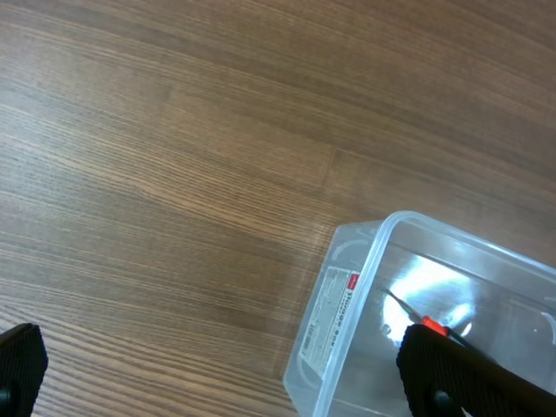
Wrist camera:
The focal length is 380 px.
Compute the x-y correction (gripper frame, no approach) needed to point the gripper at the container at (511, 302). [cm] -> right by 29.3, down by 18.0
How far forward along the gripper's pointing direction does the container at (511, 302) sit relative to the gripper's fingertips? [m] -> 0.230
